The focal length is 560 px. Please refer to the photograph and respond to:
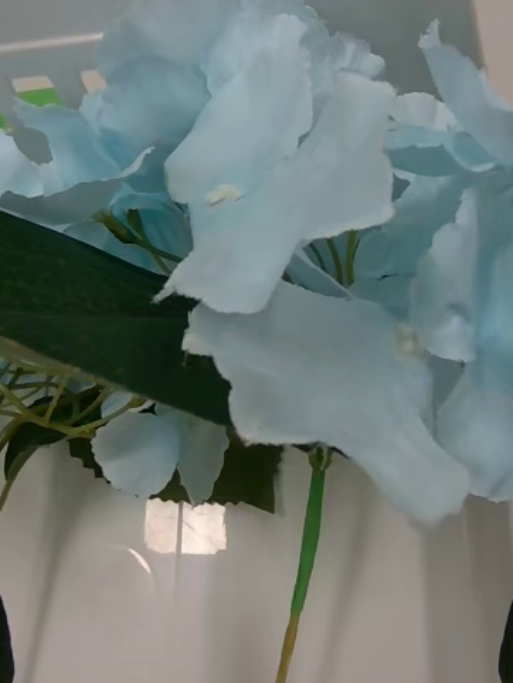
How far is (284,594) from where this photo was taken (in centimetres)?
19.4

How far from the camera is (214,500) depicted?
196mm

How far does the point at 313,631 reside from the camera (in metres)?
0.191

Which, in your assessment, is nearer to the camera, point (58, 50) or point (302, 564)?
point (58, 50)

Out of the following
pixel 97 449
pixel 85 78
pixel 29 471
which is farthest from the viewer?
pixel 29 471

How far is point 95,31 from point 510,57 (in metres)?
0.196

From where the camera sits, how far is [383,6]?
0.519 feet

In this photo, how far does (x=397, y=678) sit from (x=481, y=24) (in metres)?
0.286

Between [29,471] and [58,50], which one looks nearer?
[58,50]

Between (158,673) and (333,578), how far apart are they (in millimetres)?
68

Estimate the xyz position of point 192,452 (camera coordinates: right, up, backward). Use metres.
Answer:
(-0.018, -0.031, -0.156)

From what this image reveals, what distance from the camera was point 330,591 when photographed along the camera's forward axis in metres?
0.195

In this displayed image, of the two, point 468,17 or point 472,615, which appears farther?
point 472,615

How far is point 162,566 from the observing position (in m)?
0.202

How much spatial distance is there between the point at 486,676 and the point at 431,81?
0.195 m

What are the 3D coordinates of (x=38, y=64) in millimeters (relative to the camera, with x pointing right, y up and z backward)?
(-69, 88, -175)

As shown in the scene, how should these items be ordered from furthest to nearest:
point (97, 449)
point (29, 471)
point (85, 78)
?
point (29, 471) > point (85, 78) > point (97, 449)

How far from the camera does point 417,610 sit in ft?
0.622

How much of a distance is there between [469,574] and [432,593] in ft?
0.046

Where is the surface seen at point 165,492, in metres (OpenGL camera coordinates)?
(-0.033, -0.055, -0.204)

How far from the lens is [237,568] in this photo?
198mm

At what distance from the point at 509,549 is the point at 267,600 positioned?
8.2 cm

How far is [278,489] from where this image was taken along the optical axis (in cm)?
20.6
